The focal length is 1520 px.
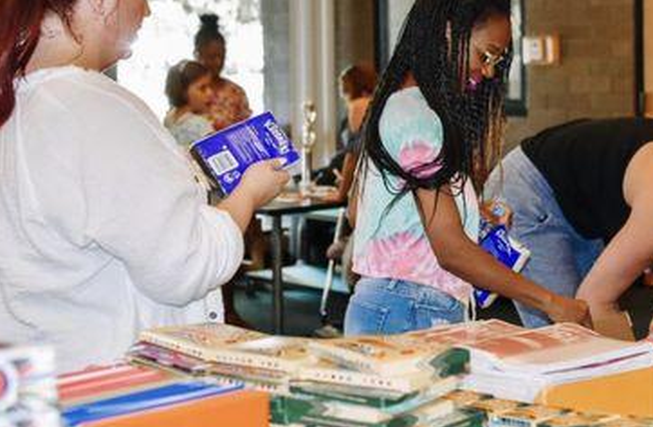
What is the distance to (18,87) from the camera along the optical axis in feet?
6.85

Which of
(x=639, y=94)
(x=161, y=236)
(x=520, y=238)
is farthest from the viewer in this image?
(x=639, y=94)

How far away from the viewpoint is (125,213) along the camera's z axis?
195 cm

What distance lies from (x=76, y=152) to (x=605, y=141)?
1.68m

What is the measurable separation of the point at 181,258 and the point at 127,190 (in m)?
0.11

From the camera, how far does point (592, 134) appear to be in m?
3.41

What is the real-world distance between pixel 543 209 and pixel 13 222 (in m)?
1.70

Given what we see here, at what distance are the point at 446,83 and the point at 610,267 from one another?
0.59 m

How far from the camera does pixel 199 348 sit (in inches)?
73.1

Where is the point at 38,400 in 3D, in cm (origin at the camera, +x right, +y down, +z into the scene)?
(-24, 15, 127)

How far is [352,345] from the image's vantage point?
1777 mm

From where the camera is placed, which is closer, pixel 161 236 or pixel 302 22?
pixel 161 236

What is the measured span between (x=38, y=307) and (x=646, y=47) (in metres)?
7.73

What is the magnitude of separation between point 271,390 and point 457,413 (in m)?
0.22

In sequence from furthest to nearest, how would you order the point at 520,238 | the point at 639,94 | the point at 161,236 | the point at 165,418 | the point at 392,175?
the point at 639,94 > the point at 520,238 > the point at 392,175 > the point at 161,236 > the point at 165,418

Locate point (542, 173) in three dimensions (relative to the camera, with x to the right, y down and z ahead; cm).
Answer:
(50, -9, 352)

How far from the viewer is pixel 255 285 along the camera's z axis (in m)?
9.72

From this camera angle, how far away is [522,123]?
10.0 m

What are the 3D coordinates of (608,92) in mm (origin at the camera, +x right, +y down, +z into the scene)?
(1790, -767, 9540)

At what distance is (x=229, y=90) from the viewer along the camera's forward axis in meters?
8.14

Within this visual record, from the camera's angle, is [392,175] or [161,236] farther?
[392,175]

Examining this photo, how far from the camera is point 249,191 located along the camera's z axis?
2236 mm

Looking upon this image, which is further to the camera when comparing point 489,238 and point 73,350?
point 489,238
